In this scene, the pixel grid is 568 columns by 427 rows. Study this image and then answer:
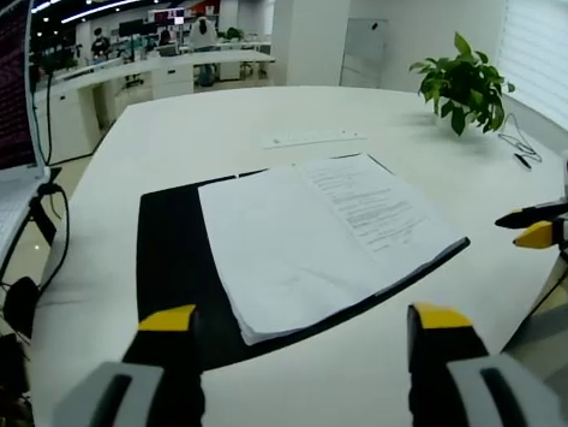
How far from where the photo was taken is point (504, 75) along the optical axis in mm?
1344

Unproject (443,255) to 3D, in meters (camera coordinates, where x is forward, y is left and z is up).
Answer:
(0.324, -0.238, -0.068)

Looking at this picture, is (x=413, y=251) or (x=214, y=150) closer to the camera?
(x=413, y=251)

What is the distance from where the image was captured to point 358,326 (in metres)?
0.252

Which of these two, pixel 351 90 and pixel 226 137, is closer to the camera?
pixel 226 137

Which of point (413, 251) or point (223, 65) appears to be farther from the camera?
point (223, 65)

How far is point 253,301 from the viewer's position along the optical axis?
0.893ft

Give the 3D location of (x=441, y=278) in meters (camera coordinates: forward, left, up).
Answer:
(0.295, -0.215, -0.095)

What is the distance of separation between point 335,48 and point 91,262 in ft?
10.494

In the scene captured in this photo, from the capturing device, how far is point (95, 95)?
6.995 ft

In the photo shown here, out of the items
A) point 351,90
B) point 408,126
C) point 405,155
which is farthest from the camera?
point 351,90

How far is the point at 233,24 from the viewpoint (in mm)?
5756

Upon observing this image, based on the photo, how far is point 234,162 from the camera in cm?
50.5

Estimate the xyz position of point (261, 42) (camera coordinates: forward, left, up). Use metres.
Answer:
(4.311, 0.533, 3.454)

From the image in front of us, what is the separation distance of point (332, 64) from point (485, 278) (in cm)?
309.9

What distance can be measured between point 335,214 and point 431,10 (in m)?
2.946

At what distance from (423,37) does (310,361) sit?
307.9cm

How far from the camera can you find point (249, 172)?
476 mm

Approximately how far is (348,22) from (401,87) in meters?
1.377

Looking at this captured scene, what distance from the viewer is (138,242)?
328 millimetres

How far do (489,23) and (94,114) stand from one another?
408.9cm

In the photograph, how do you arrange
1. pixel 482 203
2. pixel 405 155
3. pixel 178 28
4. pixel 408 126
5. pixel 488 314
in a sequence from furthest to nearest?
pixel 178 28 → pixel 408 126 → pixel 405 155 → pixel 482 203 → pixel 488 314

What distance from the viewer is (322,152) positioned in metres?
0.556
